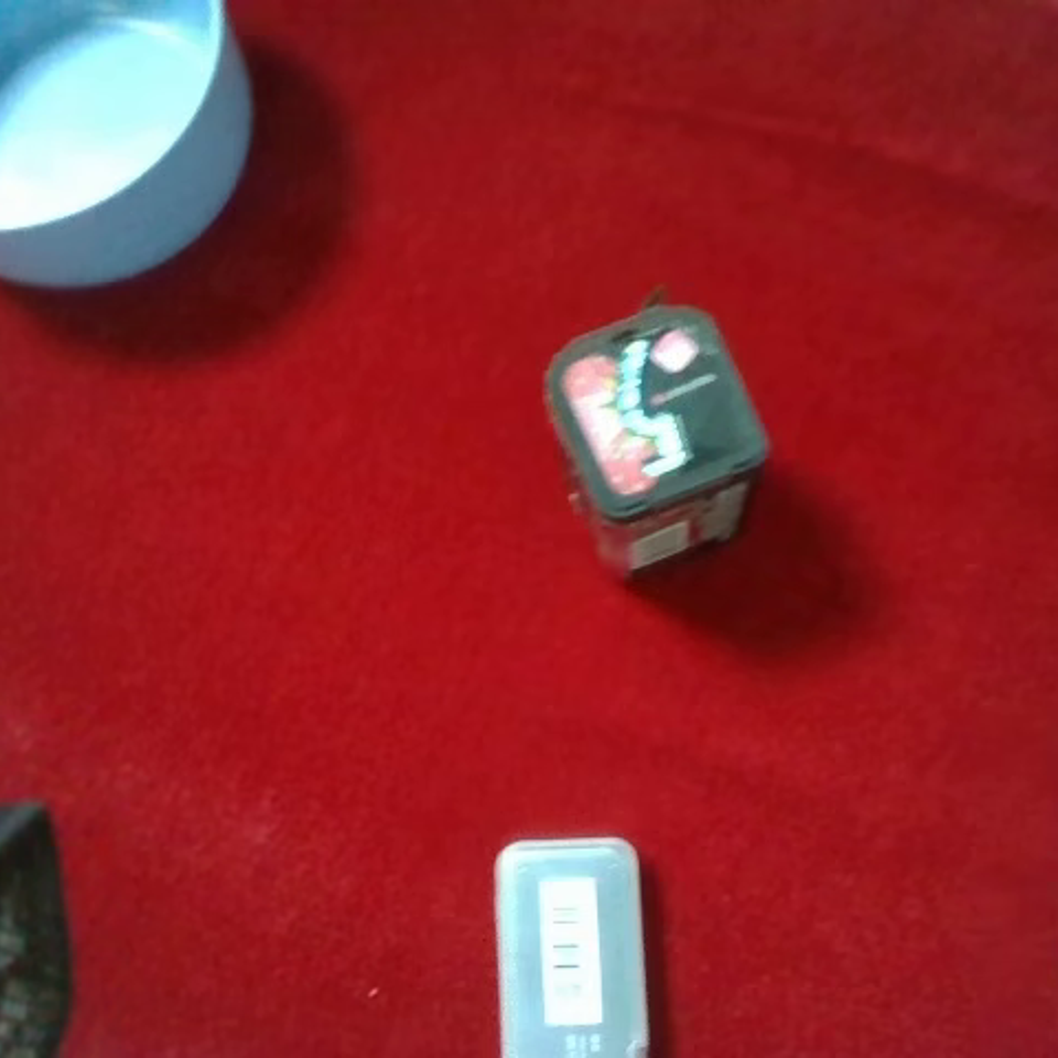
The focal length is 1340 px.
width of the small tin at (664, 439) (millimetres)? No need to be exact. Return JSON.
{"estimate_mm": 43}
